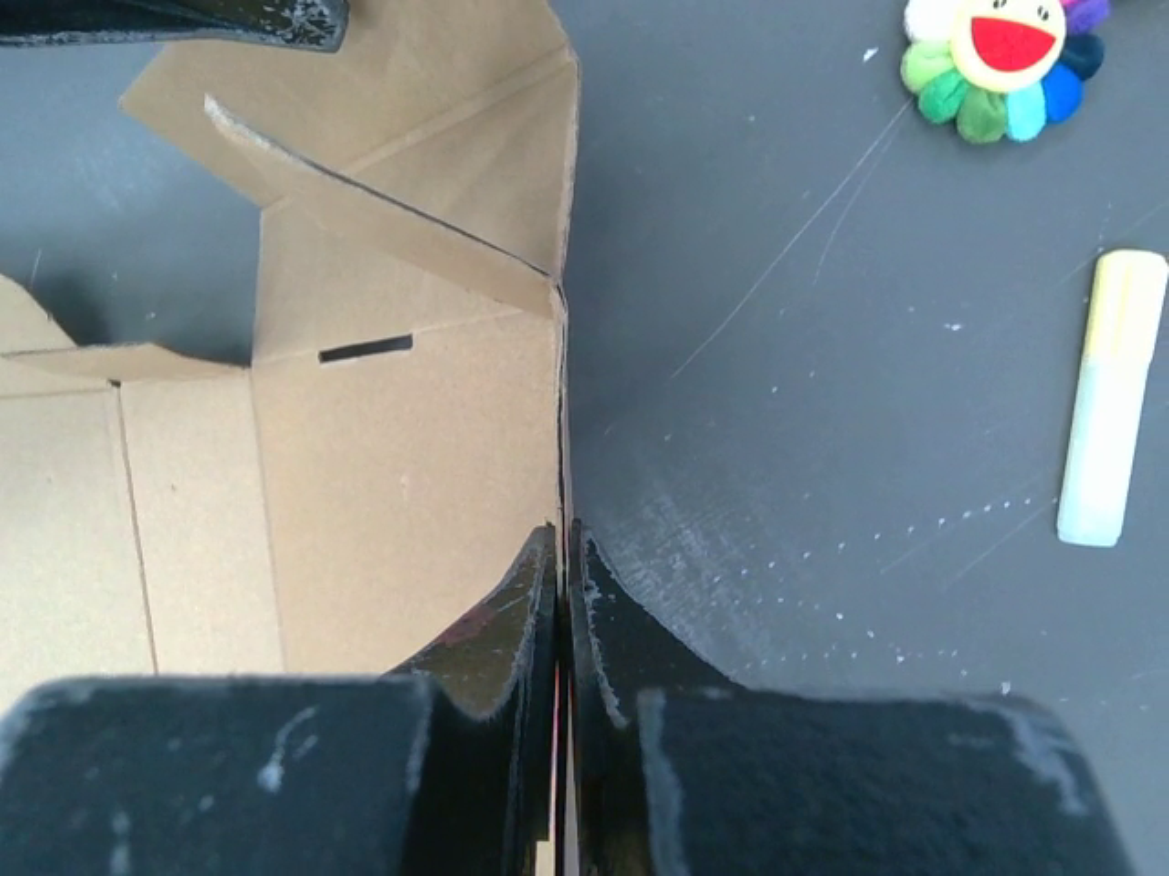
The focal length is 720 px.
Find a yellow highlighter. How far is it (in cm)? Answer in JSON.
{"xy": [1129, 274], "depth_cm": 27.4}
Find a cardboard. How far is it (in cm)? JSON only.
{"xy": [298, 511], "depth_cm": 28.8}
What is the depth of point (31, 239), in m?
0.290
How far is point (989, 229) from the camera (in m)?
0.286
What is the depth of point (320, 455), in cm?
27.8
